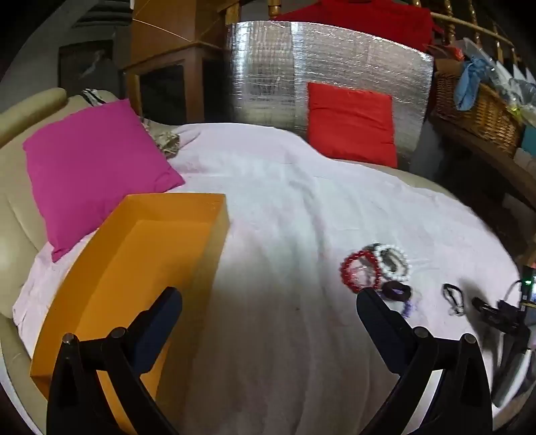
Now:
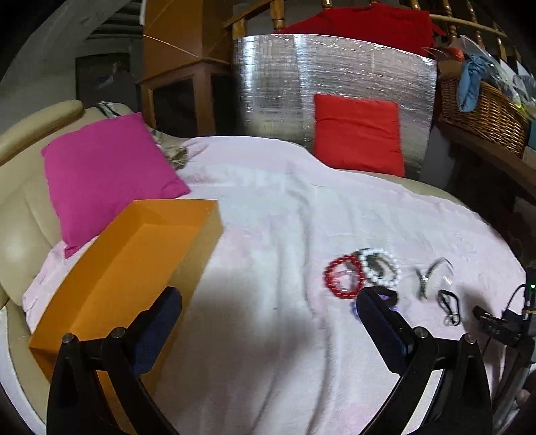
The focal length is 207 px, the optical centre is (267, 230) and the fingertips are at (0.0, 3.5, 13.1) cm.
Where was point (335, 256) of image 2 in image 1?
[349, 252]
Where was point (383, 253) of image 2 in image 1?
[394, 248]
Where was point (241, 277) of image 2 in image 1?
[256, 275]
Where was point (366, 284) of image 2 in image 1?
[382, 280]
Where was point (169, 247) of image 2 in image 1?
[172, 245]
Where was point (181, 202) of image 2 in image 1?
[182, 196]
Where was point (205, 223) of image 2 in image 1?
[215, 220]
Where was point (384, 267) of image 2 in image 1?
[395, 262]
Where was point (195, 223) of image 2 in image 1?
[200, 219]
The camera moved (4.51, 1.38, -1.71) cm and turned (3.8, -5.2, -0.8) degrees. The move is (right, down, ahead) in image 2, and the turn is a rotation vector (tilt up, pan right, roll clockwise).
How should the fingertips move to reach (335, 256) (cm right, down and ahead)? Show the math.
In image 1: (349, 252)
Lens distortion: small
With the camera's turn undone = (349, 252) rotated by (-3.8, 5.2, 0.8) degrees = (372, 269)
Shift in x = 372 - 335 = 37 px
Pixels from centre = 372 - 267 = 105 px
Depth = (focal length × move right - pixels from centre × move ahead) / shift = (207 × 4.51 - 105 × (-1.71)) / 37 = (933.57 - (-179.55)) / 37 = 1113.12 / 37 = 30.1 cm
Right of the camera ≈ 10.3 cm
Down from the camera ≈ 4.1 cm
Offset = (right, down, depth) - fingertips = (10.3, 4.1, 30.1) - (0.0, 3.5, 13.1) = (10.3, 0.6, 17.0) cm
If I closed now, would that point be between the fingertips? no
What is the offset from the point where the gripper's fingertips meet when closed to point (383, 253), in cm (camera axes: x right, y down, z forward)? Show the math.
In image 1: (394, 248)
Lens distortion: too large to triangulate
Depth ≈ 27.2 cm
Right of the camera ≈ 17.3 cm
Down from the camera ≈ 3.5 cm
Offset = (right, down, depth) - fingertips = (17.3, 3.5, 27.2) - (0.0, 3.5, 13.1) = (17.3, 0.0, 14.1) cm
If I closed now, would that point be between the fingertips? no
